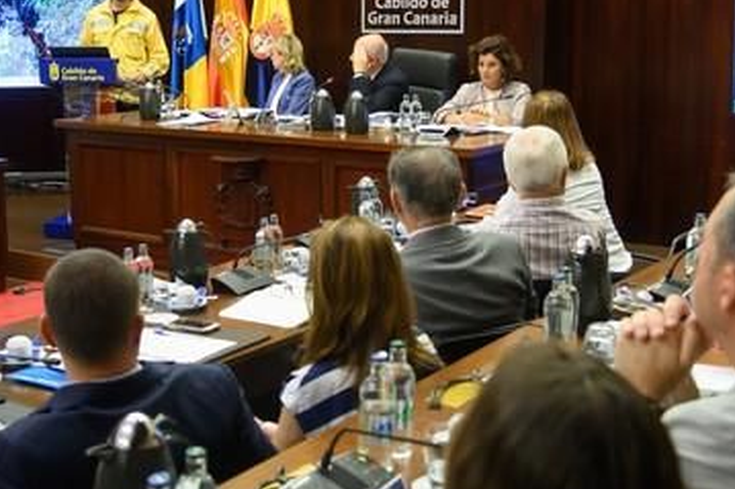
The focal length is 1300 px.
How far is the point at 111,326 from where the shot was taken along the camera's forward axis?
2.40m

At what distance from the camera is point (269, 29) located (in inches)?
371

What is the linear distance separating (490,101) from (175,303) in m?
4.08

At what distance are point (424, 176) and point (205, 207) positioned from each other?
4094mm

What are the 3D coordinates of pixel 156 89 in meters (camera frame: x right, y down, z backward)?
(-1.32, -0.98, -8.08)

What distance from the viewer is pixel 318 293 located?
9.59 feet

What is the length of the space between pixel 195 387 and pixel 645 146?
262 inches

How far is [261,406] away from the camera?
4.12 metres

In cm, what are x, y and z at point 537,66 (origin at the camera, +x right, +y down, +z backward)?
(112, -118, -872)

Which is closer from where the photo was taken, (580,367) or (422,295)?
(580,367)

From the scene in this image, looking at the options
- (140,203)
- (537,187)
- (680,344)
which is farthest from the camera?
(140,203)

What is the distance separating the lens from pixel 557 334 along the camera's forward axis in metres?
3.54

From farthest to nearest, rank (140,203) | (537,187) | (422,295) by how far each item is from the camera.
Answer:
1. (140,203)
2. (537,187)
3. (422,295)

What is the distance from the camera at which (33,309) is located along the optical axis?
7.11m

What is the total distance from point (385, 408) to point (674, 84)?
6.31 m

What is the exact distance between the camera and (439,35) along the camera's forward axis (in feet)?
30.0

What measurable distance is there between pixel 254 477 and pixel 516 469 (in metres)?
1.35

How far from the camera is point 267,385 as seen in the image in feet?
13.0

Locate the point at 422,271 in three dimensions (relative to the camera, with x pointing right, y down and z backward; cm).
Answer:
(15, 7, -366)

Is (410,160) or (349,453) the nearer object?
(349,453)

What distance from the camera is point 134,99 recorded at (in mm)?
8863

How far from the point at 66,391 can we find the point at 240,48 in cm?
751

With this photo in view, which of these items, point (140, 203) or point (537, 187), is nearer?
point (537, 187)
